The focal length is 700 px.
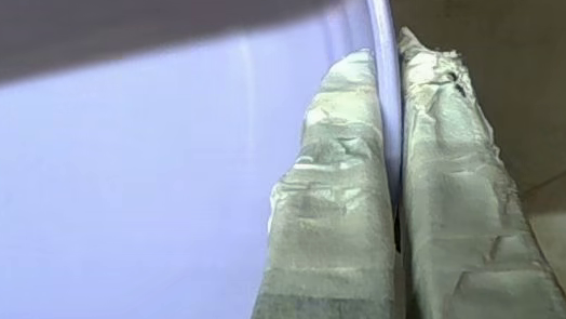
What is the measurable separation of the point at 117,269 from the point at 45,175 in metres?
0.032

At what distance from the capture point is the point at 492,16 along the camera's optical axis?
0.622 m

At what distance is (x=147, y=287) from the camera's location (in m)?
0.181

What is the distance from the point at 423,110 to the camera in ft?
0.364

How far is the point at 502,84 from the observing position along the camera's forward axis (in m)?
0.629

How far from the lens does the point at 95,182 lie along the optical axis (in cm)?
18.5

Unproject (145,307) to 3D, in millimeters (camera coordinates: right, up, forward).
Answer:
(-34, -37, 181)

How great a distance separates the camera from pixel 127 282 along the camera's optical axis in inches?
7.23

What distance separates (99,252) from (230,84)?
0.060 meters

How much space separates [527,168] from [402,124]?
1.823ft

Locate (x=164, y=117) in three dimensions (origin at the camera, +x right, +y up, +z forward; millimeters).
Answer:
(-29, 10, 173)

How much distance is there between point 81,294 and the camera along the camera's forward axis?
190mm

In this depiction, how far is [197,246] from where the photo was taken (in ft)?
0.569

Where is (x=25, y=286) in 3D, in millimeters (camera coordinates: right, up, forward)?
(-69, -34, 196)

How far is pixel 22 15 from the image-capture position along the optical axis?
0.188 meters
